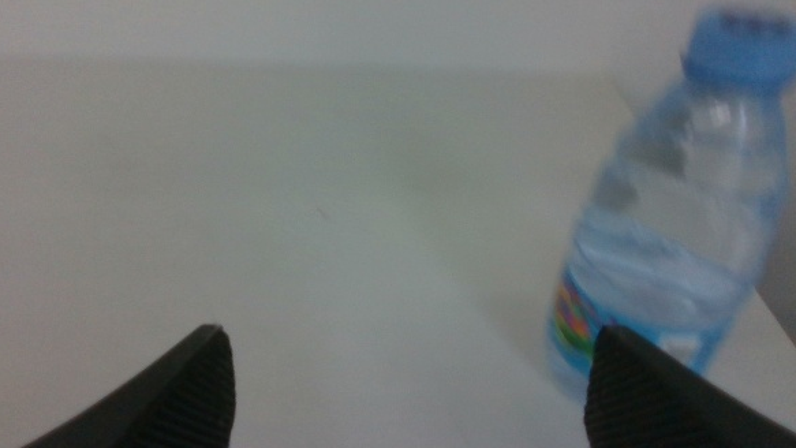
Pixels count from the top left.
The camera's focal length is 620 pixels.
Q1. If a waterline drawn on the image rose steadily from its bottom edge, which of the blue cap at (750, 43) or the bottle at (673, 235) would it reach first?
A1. The bottle

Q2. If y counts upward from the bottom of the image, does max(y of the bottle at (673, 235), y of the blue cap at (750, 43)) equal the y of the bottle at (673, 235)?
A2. No

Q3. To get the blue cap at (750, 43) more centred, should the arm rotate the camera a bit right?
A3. Yes

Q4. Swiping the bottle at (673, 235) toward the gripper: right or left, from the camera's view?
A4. Left

